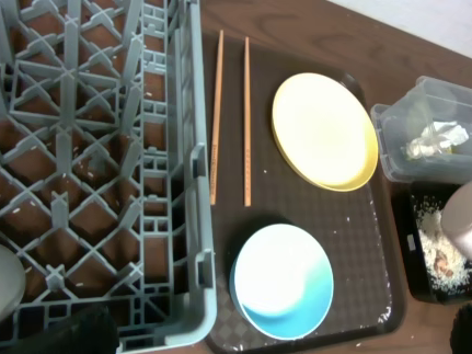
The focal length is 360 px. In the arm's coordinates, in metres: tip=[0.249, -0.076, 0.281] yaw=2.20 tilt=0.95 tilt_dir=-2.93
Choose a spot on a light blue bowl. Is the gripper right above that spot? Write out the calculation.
Light blue bowl: at (280, 272)
Going straight down, the gripper lands at: (137, 332)
Error right in the picture ≈ 0.163 m
Error up in the picture ≈ 0.072 m
Picture right, in the arm's axes = (cos(yaw), sin(yaw)) = (cos(2.20), sin(2.20)) = (-0.589, 0.808)
Picture up, in the arm's axes = (-sin(yaw), cos(yaw)) = (-0.808, -0.589)
Move = error right × picture right + error up × picture up = 0.163 × (-0.589, 0.808) + 0.072 × (-0.808, -0.589) = (-0.154, 0.089) m
Goal = tip + move = (0.249, -0.076) + (-0.154, 0.089) = (0.095, 0.013) m
Length of the move = √((-0.154)² + 0.089²) = 0.178 m
Lined up (within 0.02 m)? 0.178 ≥ 0.02, so no
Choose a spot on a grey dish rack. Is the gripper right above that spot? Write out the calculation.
Grey dish rack: at (52, 116)
Going straight down, the gripper lands at: (137, 332)
Error right in the picture ≈ -0.097 m
Error up in the picture ≈ 0.191 m
Picture right, in the arm's axes = (cos(yaw), sin(yaw)) = (cos(2.20), sin(2.20)) = (-0.589, 0.808)
Picture up, in the arm's axes = (-sin(yaw), cos(yaw)) = (-0.808, -0.589)
Move = error right × picture right + error up × picture up = -0.097 × (-0.589, 0.808) + 0.191 × (-0.808, -0.589) = (-0.097, -0.191) m
Goal = tip + move = (0.249, -0.076) + (-0.097, -0.191) = (0.152, -0.267) m
Length of the move = √((-0.097)² + (-0.191)²) = 0.214 m
Lined up (within 0.02 m)? 0.214 ≥ 0.02, so no
